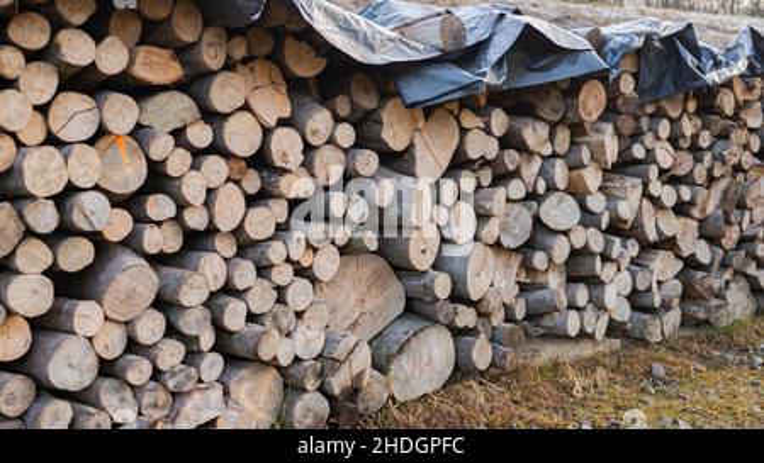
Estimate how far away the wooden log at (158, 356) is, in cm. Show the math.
Edge pixels: (131, 353), (182, 343)
Actual size: about 20.1 cm
Apparent size = sqrt((182 - 131)^2 + (353 - 343)^2) = 52 px
Focal length: about 760 px
Depth = focal length * actual size / apparent size = 760 * 20.1 / 52 = 293.8 cm
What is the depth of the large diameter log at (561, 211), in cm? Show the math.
Edge pixels: (537, 212), (581, 212)
Actual size: about 25.3 cm
Apparent size = 581 - 537 = 44 px
Depth = focal length * actual size / apparent size = 760 * 25.3 / 44 = 437.0 cm
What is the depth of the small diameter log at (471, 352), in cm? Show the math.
Edge pixels: (455, 352), (492, 352)
Actual size: about 19.8 cm
Apparent size = 492 - 455 = 37 px
Depth = focal length * actual size / apparent size = 760 * 19.8 / 37 = 406.7 cm
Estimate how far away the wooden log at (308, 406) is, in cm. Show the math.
Edge pixels: (281, 411), (330, 411)
Actual size: about 21.5 cm
Apparent size = 330 - 281 = 49 px
Depth = focal length * actual size / apparent size = 760 * 21.5 / 49 = 333.5 cm
